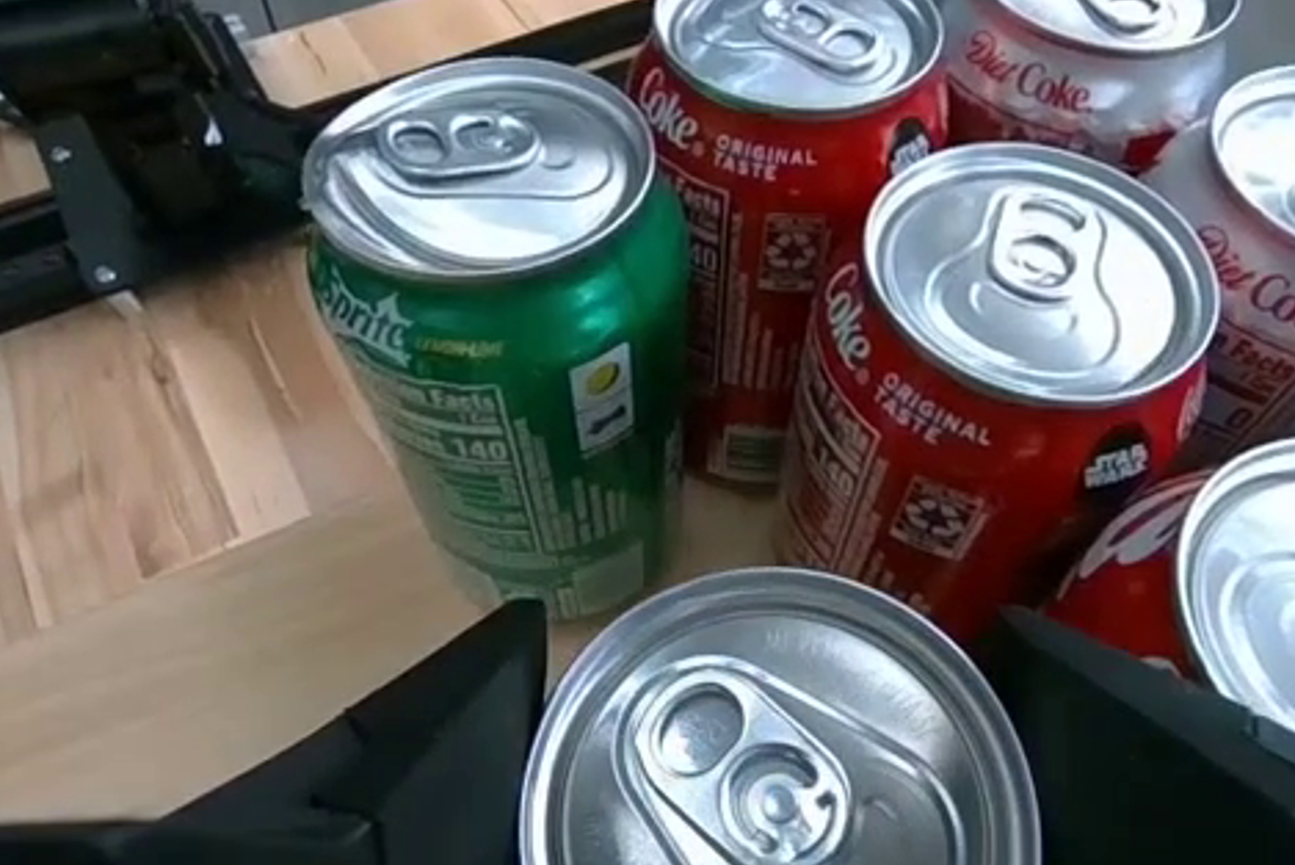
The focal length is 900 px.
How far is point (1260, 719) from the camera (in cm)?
7.4
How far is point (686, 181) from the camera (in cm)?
16.5
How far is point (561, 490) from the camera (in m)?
0.172
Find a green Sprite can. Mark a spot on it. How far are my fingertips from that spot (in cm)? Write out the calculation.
Where the fingertips would meet: pixel (791, 635), depth ≈ 10.9 cm
Green Sprite can: pixel (498, 349), depth ≈ 13.9 cm
Forward = object depth - fingertip depth = 13.9 - 10.9 = 3.0 cm
Right of the fingertips ≈ -4.3 cm
Down from the fingertips ≈ -3.9 cm
Total distance = √(forward² + right² + down²) = √(3.0² + (-4.3)² + (-3.9)²) = 6.5 cm
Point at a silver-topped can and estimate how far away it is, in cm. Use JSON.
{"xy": [771, 775], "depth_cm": 9.3}
